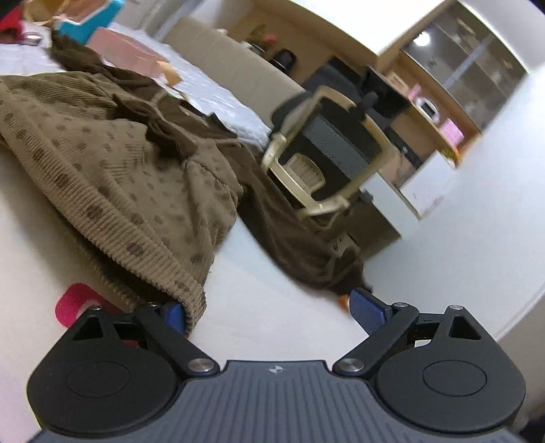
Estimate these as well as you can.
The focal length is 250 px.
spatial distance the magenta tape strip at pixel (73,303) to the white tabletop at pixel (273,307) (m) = 0.186
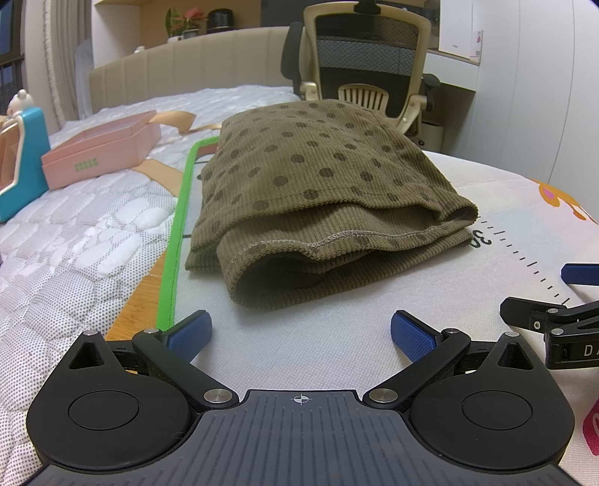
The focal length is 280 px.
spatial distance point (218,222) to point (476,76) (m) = 1.618
